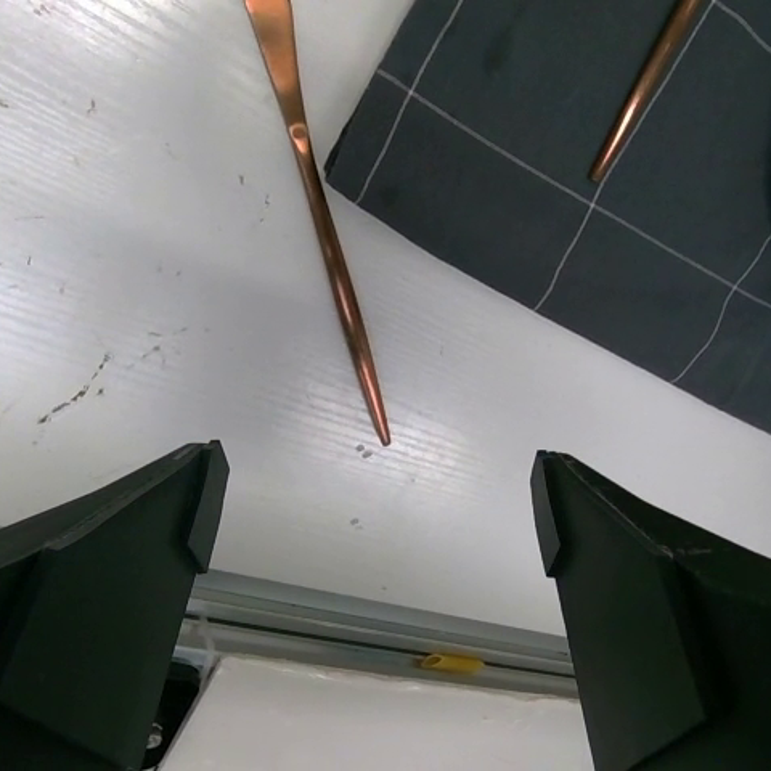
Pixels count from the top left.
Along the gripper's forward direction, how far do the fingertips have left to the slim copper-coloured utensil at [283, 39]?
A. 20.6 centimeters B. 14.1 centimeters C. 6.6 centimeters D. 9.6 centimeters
B. 14.1 centimeters
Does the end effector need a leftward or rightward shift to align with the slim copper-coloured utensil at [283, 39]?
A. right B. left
B. left
